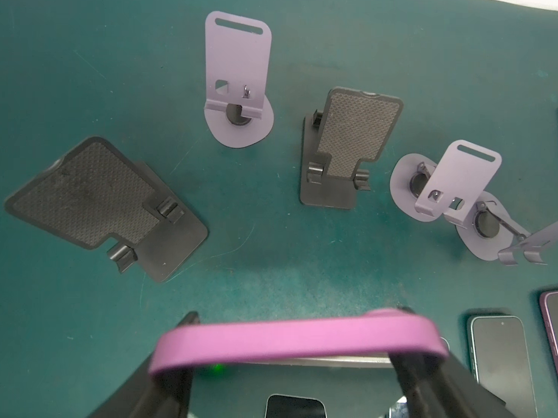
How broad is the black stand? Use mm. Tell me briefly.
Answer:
Just about 75 millimetres.
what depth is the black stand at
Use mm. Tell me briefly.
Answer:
About 194 millimetres from the camera.
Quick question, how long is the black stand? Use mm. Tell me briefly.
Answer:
About 143 millimetres.
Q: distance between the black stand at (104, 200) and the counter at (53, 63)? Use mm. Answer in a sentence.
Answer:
My estimate is 234 millimetres.
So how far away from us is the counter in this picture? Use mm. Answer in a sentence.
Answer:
I'd estimate 305 millimetres.
